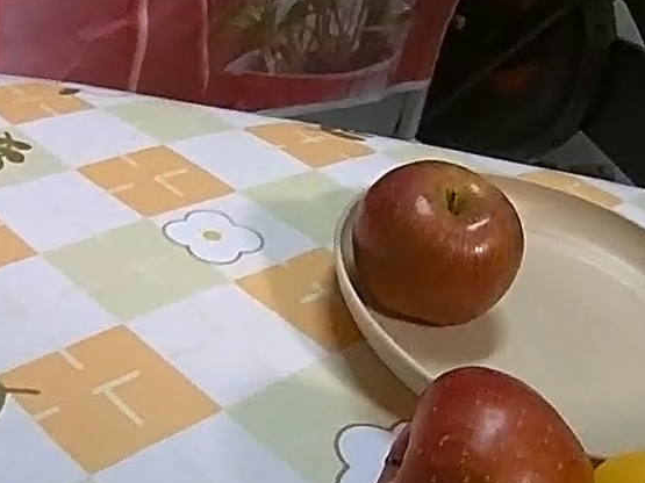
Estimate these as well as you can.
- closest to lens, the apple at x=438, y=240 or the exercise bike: The apple.
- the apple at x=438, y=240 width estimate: 6.6 centimeters.
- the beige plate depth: 36.4 centimeters.
